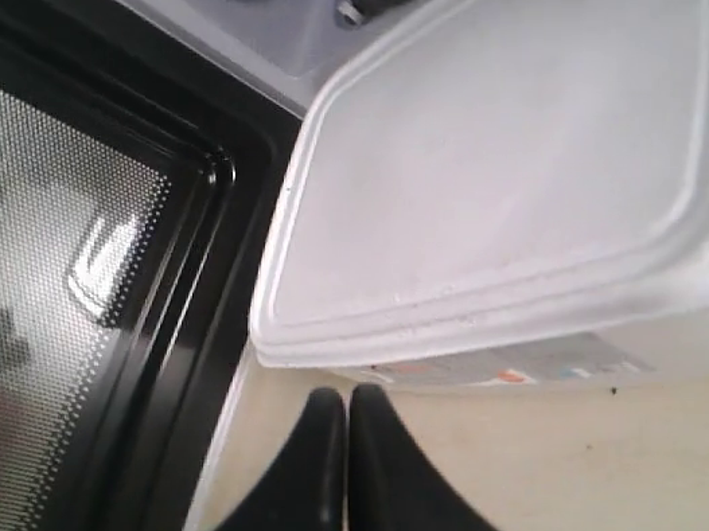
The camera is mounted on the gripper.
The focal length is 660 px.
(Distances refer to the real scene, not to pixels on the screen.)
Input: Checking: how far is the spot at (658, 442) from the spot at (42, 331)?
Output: around 10.9 inches
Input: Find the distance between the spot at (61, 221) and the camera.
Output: around 13.0 inches
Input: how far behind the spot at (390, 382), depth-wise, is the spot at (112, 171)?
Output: around 4.0 inches
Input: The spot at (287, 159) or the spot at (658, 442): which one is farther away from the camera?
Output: the spot at (287, 159)
